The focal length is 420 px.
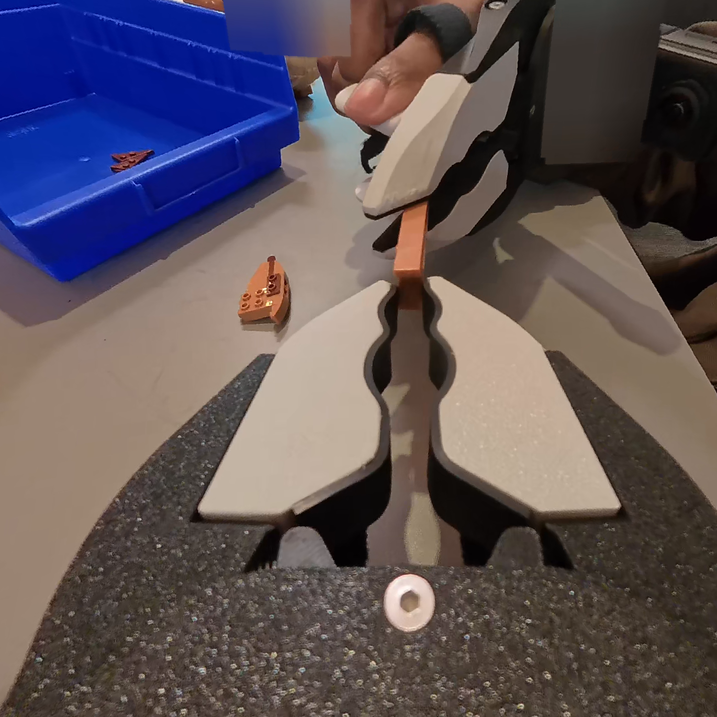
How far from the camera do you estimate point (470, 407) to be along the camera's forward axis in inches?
3.16

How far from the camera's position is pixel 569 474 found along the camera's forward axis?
67mm

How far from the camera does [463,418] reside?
0.257 ft

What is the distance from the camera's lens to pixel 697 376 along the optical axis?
21.1 cm

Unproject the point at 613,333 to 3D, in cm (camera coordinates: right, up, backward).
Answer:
(15.4, 1.6, -23.3)

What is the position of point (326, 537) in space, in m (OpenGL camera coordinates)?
(-0.004, -0.029, -0.075)

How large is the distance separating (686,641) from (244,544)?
5.5 cm

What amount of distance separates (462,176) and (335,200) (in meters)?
0.179

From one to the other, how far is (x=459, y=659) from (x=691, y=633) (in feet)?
0.094

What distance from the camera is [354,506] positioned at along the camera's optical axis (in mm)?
74

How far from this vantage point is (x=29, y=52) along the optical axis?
409 millimetres

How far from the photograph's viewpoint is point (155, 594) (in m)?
0.062

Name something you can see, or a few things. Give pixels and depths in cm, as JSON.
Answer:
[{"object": "small brown brick assembly", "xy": [265, 294], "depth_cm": 24.9}, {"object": "thin brown wedge-shaped brick plate", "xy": [412, 243], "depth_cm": 12.8}, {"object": "grey table", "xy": [75, 384], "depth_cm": 23.1}, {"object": "blue bin", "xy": [216, 161], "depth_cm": 29.1}]

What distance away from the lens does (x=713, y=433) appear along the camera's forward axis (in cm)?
19.1
